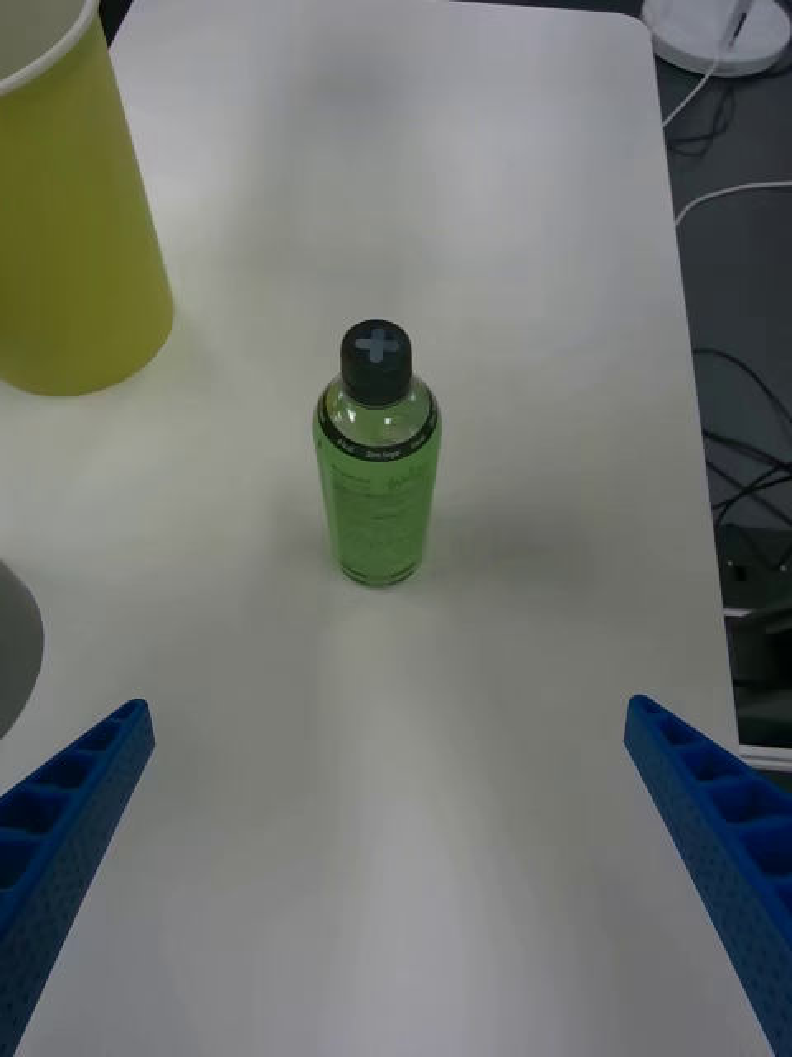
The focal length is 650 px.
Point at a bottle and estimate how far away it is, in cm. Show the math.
Pixel: (378, 441)
Edge pixels: (317, 453), (438, 453)
Apparent span = 438 - 317 = 121 px
True span: about 5.8 cm
Distance from the camera = focal length * true span / apparent span = 650 * 5.8 / 121 = 31.2 cm
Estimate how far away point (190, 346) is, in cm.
53.1
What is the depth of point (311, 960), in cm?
34.4
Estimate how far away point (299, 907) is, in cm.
35.5
